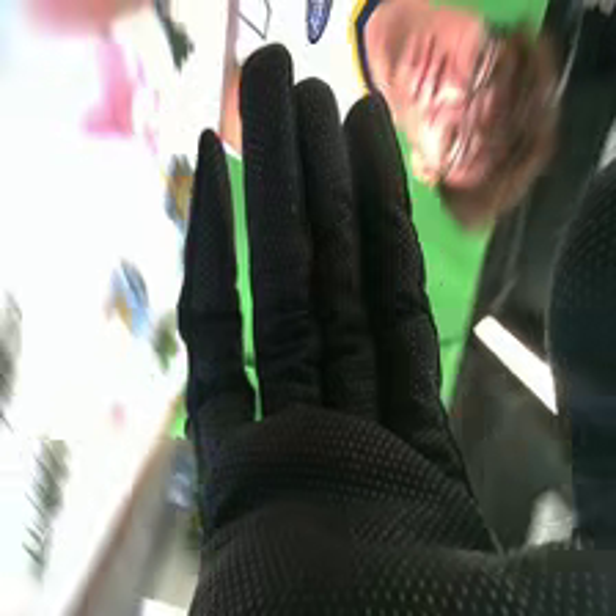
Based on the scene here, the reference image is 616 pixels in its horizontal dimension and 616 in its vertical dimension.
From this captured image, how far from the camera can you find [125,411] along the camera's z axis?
264 millimetres

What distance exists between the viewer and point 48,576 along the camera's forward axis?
19.5 cm

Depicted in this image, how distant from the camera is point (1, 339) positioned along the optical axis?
0.14m

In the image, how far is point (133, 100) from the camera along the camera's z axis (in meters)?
0.21
